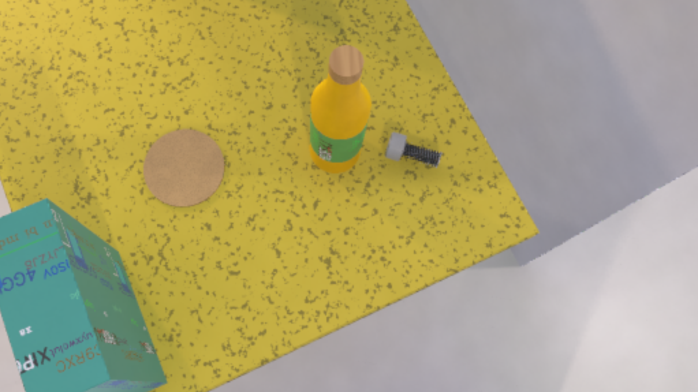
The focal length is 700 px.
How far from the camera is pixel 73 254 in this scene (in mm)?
561

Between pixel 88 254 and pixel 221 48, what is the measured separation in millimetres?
339

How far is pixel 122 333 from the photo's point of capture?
0.621 m

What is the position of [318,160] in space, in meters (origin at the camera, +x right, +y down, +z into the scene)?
(-0.035, -0.040, 0.790)

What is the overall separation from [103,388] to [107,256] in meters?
0.184

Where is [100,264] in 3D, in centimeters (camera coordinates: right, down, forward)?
(-23.5, 6.5, 65.0)

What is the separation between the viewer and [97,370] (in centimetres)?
51.9

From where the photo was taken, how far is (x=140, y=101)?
0.823m

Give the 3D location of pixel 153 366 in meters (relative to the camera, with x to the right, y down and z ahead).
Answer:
(-0.197, 0.172, 0.701)

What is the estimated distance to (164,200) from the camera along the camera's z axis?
78.9 centimetres

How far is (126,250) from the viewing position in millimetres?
775

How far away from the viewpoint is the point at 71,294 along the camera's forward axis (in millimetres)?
533

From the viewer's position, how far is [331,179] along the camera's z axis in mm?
812

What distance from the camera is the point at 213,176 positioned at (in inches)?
31.49
